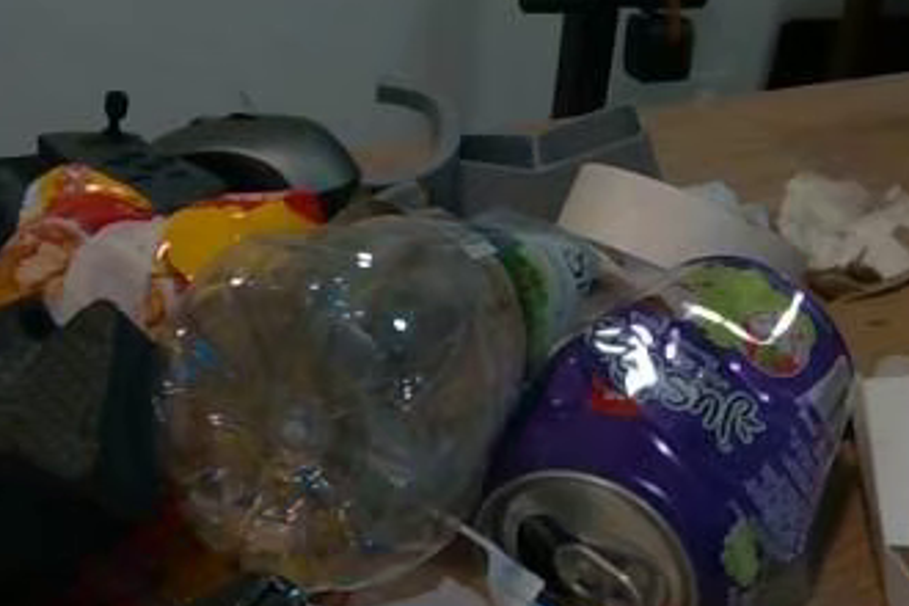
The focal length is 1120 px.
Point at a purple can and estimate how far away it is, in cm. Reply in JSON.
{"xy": [659, 464], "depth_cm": 22.7}
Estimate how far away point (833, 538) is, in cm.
28.9
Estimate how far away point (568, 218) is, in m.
0.35
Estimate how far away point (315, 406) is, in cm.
19.6
